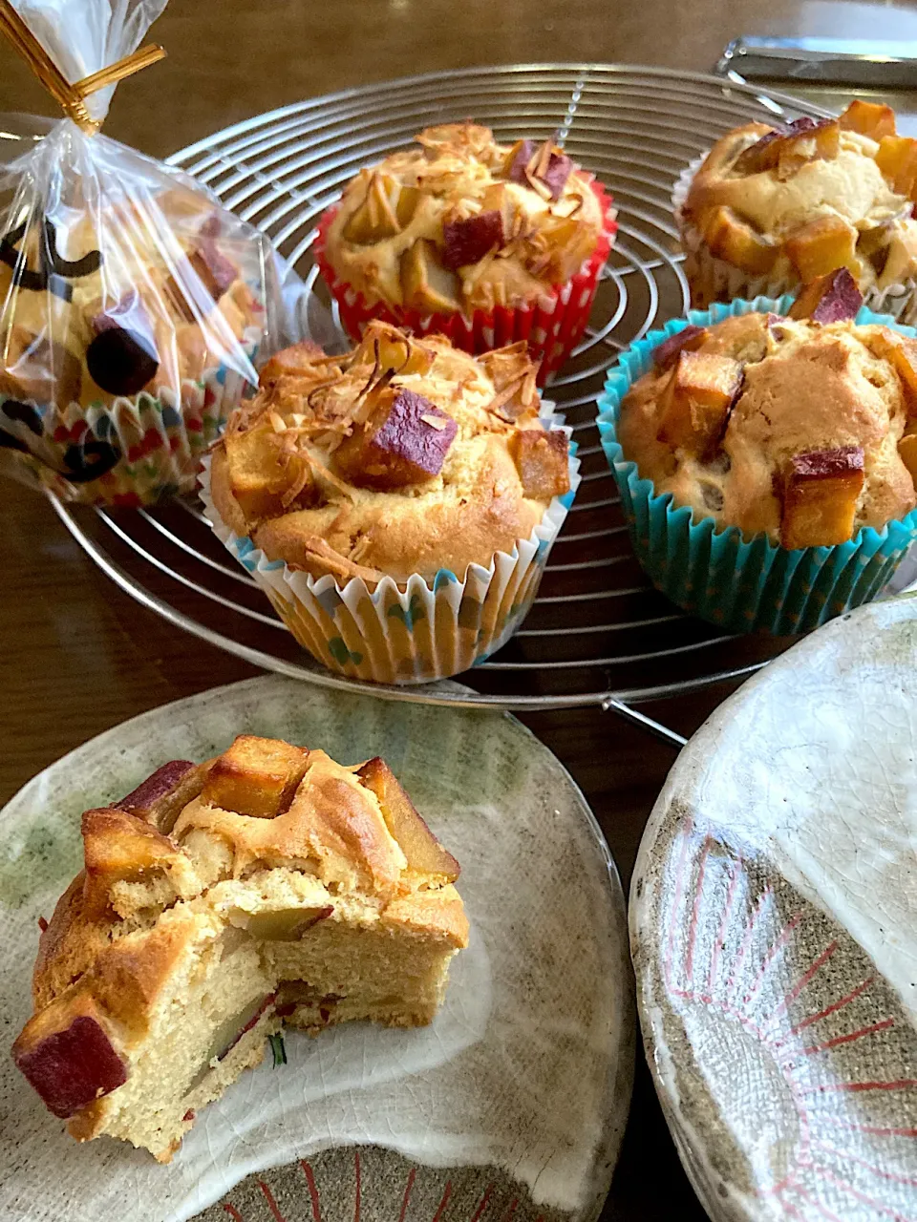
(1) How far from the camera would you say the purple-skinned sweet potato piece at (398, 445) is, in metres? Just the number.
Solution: 0.238
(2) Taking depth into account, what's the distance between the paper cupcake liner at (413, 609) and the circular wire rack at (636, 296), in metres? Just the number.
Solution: 0.139
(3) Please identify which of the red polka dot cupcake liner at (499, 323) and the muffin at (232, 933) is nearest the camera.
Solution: muffin
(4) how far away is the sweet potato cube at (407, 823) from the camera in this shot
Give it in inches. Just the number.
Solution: 8.8
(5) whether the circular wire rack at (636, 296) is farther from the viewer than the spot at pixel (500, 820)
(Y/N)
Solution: Y
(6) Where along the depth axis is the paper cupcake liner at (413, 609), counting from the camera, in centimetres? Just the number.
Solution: 24.5
